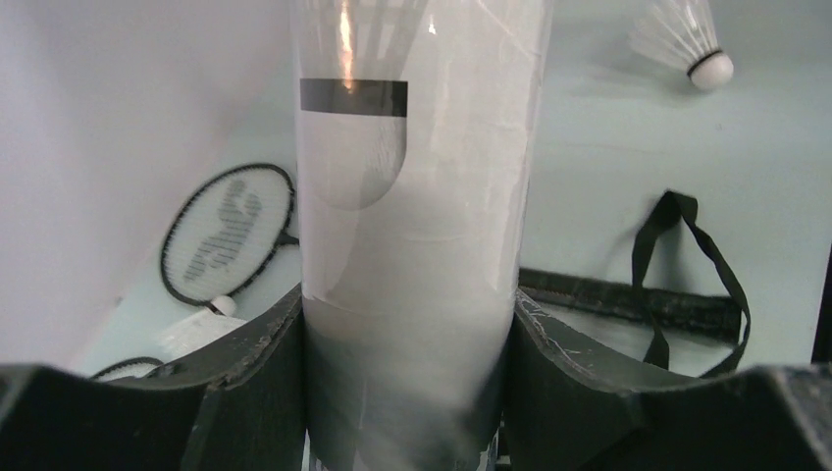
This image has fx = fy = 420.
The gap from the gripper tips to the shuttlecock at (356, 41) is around 9.2 cm.
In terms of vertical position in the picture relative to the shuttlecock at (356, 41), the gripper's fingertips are further down.
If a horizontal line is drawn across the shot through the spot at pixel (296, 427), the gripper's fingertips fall above it.
